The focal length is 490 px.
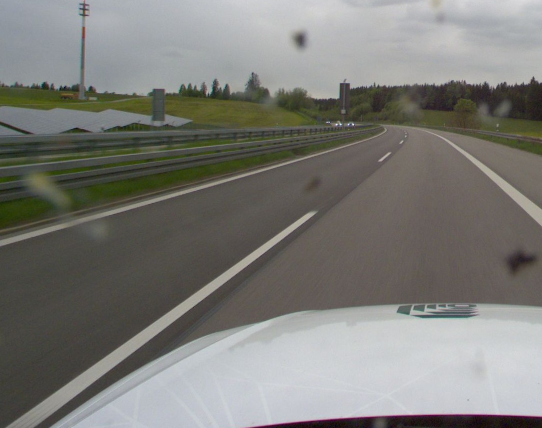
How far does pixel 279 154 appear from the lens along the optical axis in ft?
71.4

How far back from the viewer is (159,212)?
33.5ft

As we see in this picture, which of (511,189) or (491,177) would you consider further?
(491,177)

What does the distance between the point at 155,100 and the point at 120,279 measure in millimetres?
51008

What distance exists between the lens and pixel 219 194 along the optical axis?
12133mm

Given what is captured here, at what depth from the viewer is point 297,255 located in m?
6.09

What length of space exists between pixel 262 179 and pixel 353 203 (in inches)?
230

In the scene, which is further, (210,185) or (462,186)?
(210,185)

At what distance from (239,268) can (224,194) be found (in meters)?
6.43

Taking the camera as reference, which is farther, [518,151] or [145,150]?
[518,151]

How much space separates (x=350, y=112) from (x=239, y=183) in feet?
123

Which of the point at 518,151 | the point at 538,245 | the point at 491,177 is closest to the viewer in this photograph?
the point at 538,245

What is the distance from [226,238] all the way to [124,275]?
62.6 inches

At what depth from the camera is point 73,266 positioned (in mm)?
6672

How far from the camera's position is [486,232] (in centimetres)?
622

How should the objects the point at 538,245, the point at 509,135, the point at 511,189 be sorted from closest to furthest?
the point at 538,245
the point at 511,189
the point at 509,135

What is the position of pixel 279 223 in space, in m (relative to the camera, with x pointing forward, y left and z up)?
(8.18, -0.19, -0.14)

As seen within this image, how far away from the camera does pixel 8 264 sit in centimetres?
707

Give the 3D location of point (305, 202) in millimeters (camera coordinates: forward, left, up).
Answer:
(10053, -712, 210)

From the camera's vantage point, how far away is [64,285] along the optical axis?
5.91 meters

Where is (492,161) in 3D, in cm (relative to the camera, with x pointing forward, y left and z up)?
(1693, -811, 172)

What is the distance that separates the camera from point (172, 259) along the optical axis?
6.47 metres

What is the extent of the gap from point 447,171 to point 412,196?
505cm
